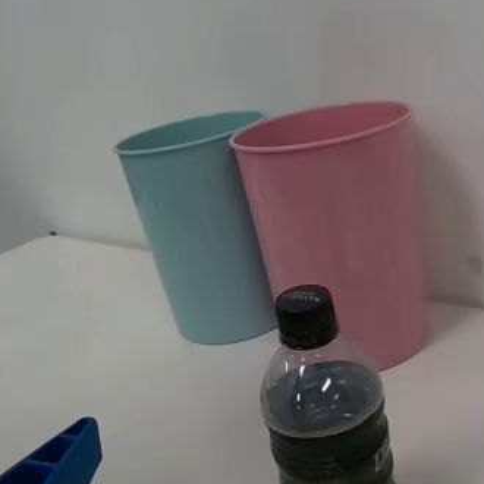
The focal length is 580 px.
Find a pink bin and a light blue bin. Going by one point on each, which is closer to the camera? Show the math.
Pink bin: at (343, 226), depth: about 46.8 cm
Light blue bin: at (201, 226), depth: about 56.3 cm
Compare the depths: 46.8 < 56.3
Closer: pink bin
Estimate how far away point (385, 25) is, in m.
0.533
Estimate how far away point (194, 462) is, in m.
0.464
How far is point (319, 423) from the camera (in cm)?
29.7
